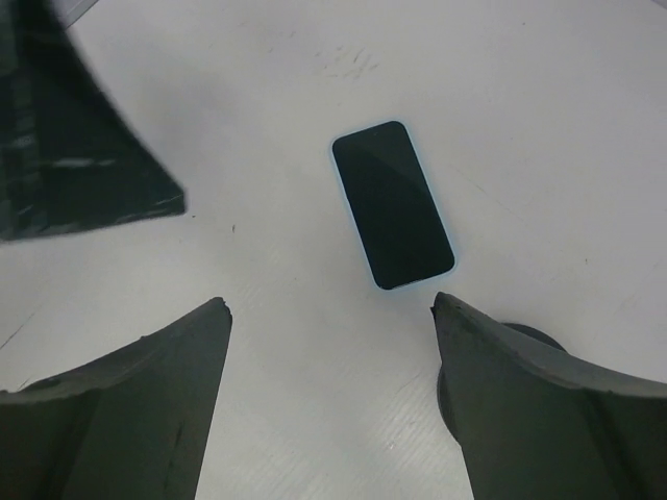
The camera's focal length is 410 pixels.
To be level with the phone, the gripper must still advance 18.1 cm.
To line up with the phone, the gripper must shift right.
